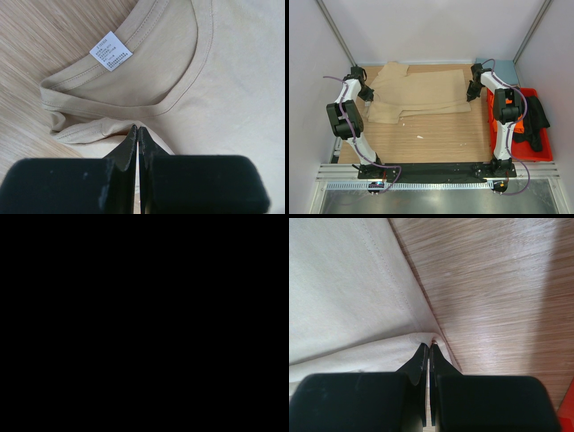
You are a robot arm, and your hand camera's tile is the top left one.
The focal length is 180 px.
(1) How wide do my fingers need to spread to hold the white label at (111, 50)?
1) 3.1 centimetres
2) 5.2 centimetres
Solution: 1
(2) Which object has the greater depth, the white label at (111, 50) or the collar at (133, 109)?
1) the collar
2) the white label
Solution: 1
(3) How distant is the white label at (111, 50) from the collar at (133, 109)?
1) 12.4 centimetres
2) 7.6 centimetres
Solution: 2
